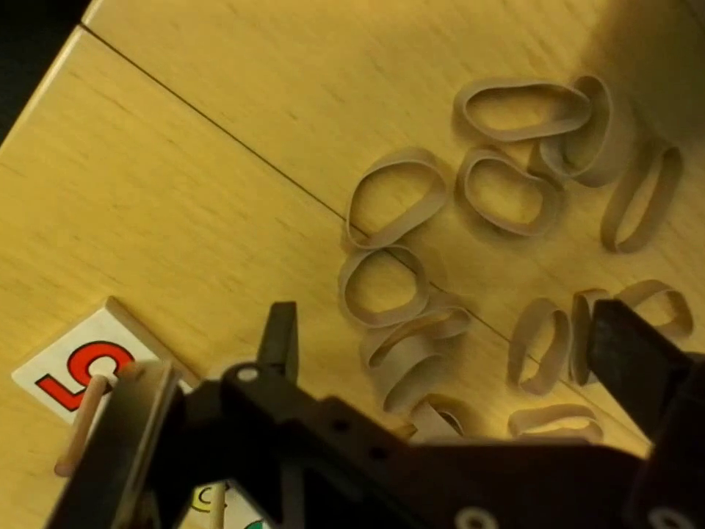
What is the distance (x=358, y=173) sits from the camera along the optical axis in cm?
22.7

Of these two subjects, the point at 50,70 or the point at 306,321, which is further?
the point at 306,321

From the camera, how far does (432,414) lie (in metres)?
0.28

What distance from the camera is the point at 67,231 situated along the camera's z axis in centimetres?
21.7

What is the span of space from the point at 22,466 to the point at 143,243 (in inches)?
5.29

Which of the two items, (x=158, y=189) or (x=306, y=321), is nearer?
(x=158, y=189)

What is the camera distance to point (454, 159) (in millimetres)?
232

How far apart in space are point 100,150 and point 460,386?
0.20 m

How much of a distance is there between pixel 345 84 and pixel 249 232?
0.238ft

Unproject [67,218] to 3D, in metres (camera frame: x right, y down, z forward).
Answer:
(-0.114, -0.018, 0.215)

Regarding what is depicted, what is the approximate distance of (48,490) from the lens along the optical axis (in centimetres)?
26.9

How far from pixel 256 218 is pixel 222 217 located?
14 mm

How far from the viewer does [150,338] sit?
23.9cm

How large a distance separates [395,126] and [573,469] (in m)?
0.16

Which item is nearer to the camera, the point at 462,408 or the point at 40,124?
the point at 40,124

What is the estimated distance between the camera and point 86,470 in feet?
0.28

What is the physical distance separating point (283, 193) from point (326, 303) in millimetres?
57

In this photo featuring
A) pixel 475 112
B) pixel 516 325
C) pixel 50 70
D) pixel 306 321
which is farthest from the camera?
pixel 516 325

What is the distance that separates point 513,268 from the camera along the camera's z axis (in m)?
0.26

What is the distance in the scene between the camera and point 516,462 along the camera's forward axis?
9.0cm

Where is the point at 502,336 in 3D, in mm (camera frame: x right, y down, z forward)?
(77, 37, 276)

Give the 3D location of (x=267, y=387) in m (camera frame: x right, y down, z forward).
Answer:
(-0.017, 0.025, 0.108)

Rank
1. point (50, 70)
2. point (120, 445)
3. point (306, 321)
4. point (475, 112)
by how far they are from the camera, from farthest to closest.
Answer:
point (306, 321)
point (475, 112)
point (50, 70)
point (120, 445)
